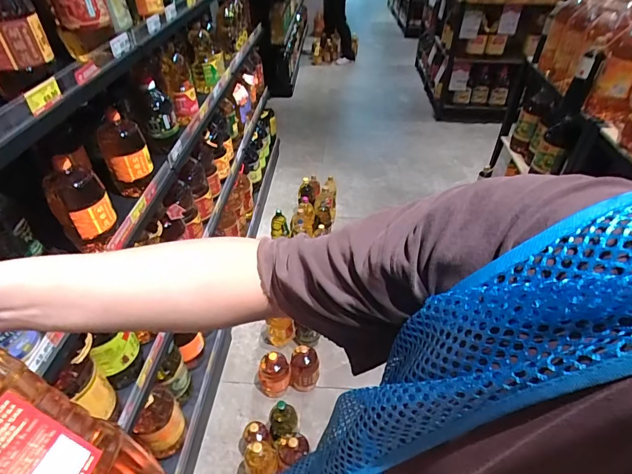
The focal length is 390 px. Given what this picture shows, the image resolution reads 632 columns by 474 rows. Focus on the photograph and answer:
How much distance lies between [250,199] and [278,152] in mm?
784

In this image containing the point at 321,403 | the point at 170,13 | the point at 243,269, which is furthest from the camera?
the point at 321,403

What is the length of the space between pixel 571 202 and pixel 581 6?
1625mm

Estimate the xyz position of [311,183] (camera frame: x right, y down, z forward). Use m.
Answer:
(-0.026, -0.325, 2.396)

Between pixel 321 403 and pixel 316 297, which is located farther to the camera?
pixel 321 403

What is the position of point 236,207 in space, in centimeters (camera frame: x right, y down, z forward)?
(-41.4, -15.4, 202.7)

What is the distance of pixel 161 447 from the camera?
4.163 feet

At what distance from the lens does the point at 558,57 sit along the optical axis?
1471 mm

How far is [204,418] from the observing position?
4.783 ft

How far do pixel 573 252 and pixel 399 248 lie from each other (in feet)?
0.339

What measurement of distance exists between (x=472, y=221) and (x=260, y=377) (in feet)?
4.873

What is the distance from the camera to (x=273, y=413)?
1350 mm

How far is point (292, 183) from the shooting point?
2.859 metres

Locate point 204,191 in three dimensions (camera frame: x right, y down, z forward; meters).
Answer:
(-0.470, -0.192, 1.650)

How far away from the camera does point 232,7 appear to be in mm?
2335

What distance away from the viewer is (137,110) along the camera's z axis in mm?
1344

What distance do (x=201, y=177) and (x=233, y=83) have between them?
2.505ft

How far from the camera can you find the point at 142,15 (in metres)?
1.225

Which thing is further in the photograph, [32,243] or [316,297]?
[32,243]

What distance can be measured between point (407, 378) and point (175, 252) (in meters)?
0.238

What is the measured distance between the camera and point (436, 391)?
8.88 inches

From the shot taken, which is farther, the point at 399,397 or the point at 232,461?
the point at 232,461

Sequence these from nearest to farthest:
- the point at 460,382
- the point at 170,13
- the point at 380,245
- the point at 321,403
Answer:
the point at 460,382, the point at 380,245, the point at 170,13, the point at 321,403
